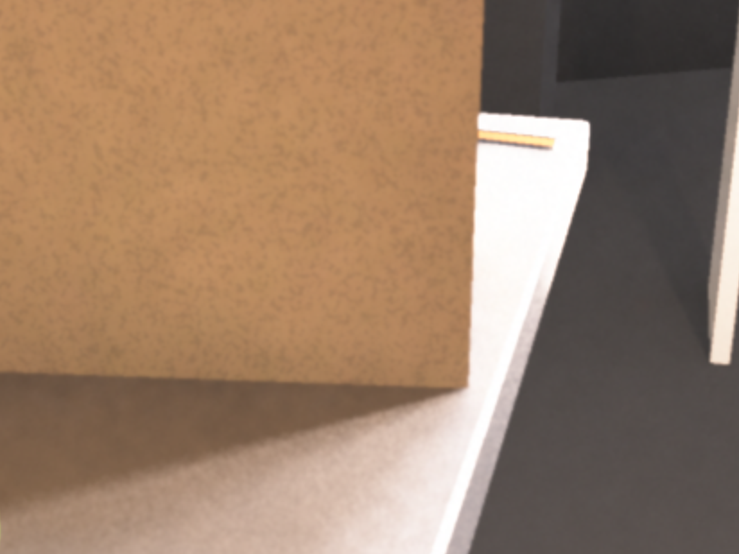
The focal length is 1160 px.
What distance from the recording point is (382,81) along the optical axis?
0.315 m

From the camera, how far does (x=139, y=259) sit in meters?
0.341

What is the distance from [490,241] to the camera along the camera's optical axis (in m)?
0.463

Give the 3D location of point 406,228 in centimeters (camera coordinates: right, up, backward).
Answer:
(1.1, 1.4, -33.1)

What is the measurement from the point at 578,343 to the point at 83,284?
68.28 inches

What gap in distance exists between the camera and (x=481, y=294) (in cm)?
41.4

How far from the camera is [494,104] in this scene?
2780mm

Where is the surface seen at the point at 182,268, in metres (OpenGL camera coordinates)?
(-0.055, 0.003, -0.341)

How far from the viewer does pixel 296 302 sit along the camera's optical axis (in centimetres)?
34.3

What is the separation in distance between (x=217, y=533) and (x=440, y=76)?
132 millimetres

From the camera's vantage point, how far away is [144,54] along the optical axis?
1.041 feet

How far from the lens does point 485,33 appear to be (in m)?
2.720

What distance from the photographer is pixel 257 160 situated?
0.327 m

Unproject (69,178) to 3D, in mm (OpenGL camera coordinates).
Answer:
(-86, 28, -333)
